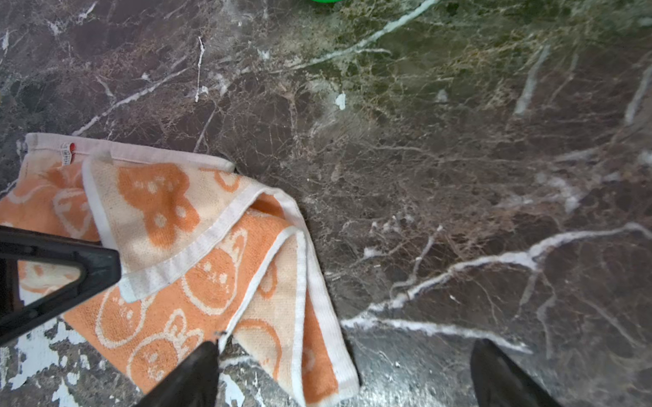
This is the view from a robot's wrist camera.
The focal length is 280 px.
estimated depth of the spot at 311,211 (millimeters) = 203
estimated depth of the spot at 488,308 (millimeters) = 160
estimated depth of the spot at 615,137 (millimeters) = 144
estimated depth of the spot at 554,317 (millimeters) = 149
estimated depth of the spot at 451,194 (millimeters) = 171
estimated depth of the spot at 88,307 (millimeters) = 254
